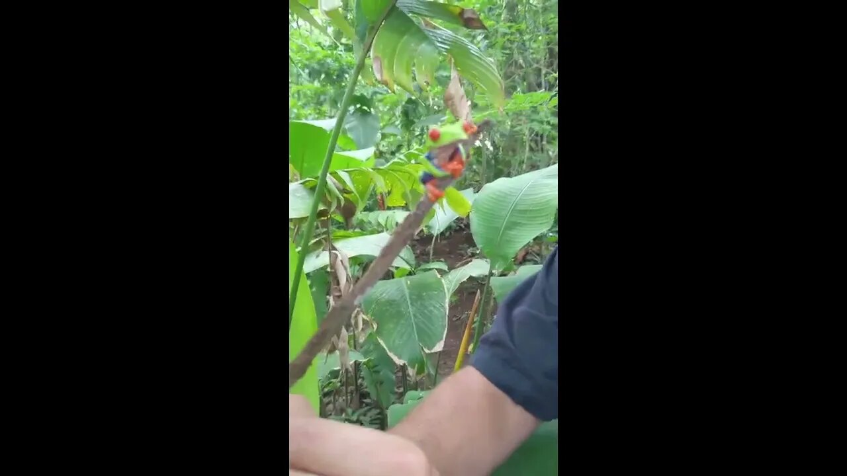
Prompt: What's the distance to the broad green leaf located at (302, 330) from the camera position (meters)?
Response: about 0.941m

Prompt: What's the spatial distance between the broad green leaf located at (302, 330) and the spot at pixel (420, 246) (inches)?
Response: about 8.2in

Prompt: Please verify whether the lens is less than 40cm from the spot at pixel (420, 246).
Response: no

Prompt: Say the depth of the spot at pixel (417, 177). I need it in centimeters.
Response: about 94.6cm

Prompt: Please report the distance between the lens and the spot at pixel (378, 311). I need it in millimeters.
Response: about 943mm

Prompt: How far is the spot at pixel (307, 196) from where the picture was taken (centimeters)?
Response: about 94.4cm

